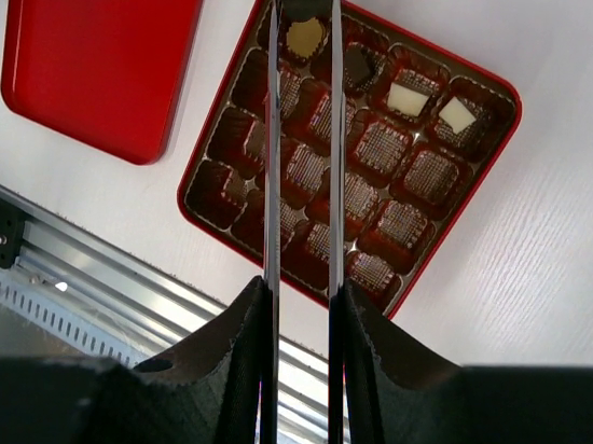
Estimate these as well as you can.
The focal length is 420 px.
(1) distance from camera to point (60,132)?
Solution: 41.0 centimeters
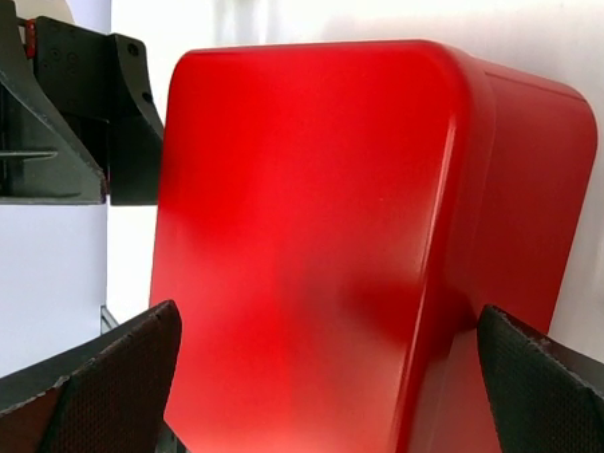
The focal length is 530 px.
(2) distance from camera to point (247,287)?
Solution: 19.4 centimeters
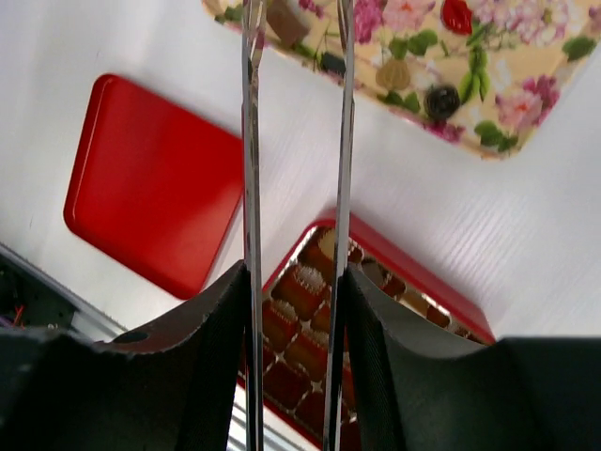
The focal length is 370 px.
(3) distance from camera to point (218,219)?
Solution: 37.0 centimeters
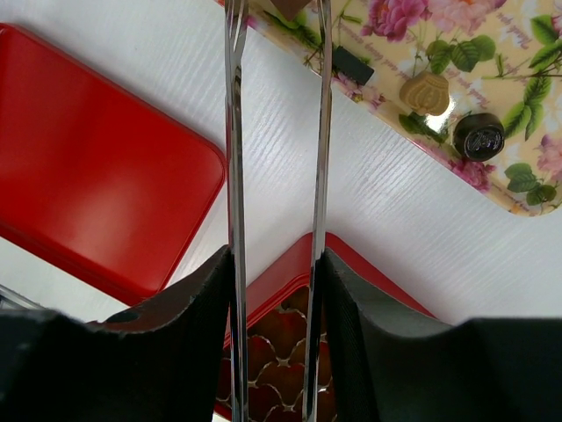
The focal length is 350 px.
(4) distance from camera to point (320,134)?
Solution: 22.9 centimeters
